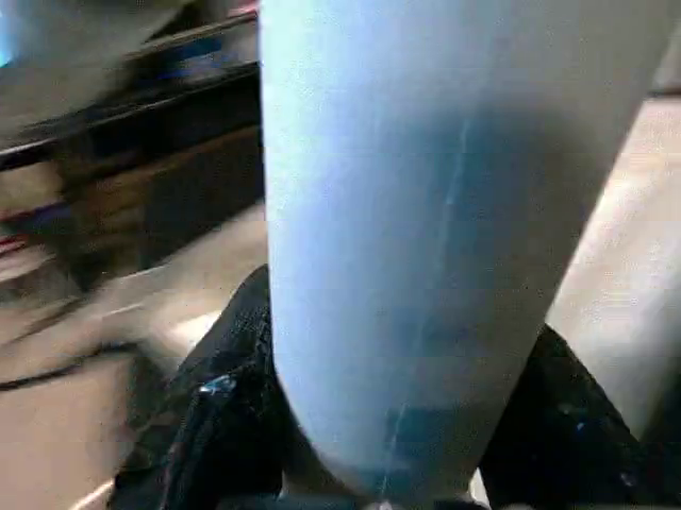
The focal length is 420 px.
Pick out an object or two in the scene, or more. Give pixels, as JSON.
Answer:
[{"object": "leg", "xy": [426, 211]}]

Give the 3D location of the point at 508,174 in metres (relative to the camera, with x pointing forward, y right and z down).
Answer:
(0.044, 0.017, -0.009)

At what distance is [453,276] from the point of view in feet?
0.164

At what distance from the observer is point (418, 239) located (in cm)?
4.8

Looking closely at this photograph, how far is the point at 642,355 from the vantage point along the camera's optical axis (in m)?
0.251

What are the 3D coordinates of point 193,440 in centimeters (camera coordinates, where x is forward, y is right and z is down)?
(5.5, -2.0, 2.4)

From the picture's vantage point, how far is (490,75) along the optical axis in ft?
0.127

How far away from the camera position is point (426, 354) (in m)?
0.056

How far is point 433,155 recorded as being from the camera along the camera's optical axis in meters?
0.043

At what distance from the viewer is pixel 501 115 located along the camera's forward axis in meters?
0.041

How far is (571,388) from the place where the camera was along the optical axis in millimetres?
65

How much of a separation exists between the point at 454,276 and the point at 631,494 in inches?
1.46

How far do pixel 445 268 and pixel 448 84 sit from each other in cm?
2.0
